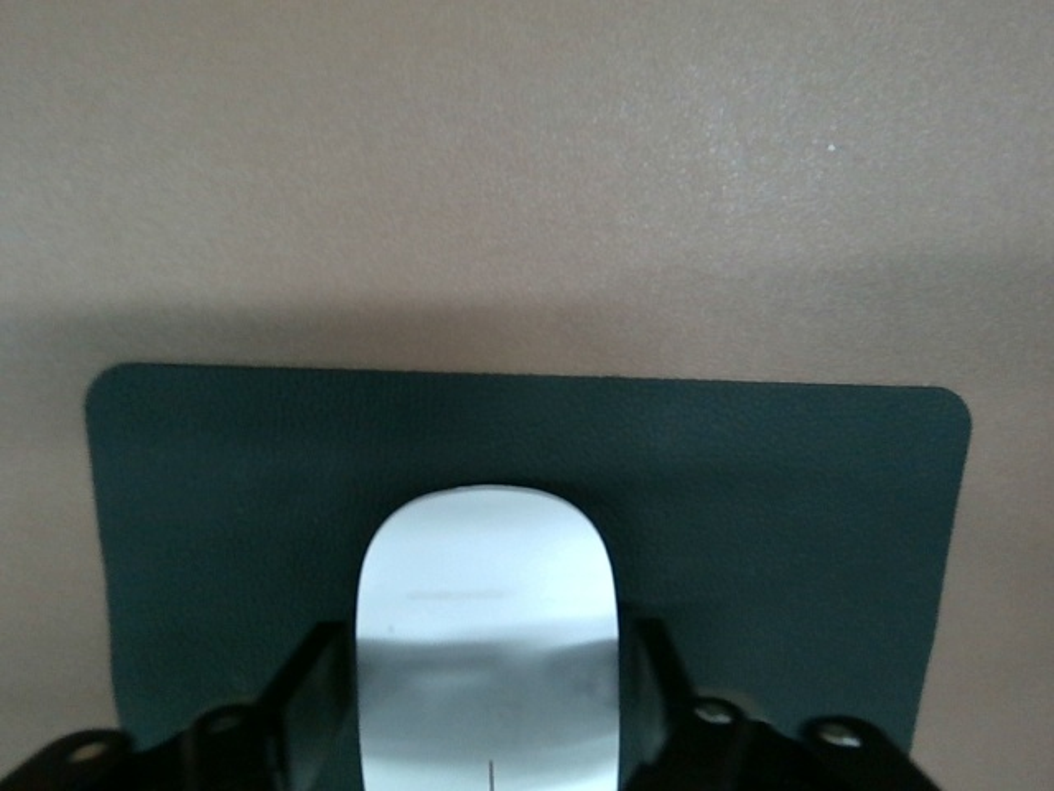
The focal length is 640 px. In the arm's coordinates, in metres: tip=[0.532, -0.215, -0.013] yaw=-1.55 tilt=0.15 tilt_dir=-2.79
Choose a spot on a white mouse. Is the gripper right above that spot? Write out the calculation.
White mouse: pixel (489, 612)
Spot straight below the gripper: (492, 644)
Offset right in the image ≈ 0.000 m
Offset up in the image ≈ 0.021 m
Image right, in the arm's axes = (cos(yaw), sin(yaw)) = (cos(-1.55), sin(-1.55)) = (0.021, -1.000)
Image up, in the arm's axes = (-sin(yaw), cos(yaw)) = (1.000, 0.021)
Move = offset right × image right + offset up × image up = 0.000 × (0.021, -1.000) + 0.021 × (1.000, 0.021) = (0.021, 0.000) m
Target = tip + move = (0.532, -0.215) + (0.021, 0.000) = (0.553, -0.215) m
Length of the move = √(0.021² + 0.000²) = 0.021 m
Lined up (within 0.02 m)? 0.021 ≥ 0.02, so no
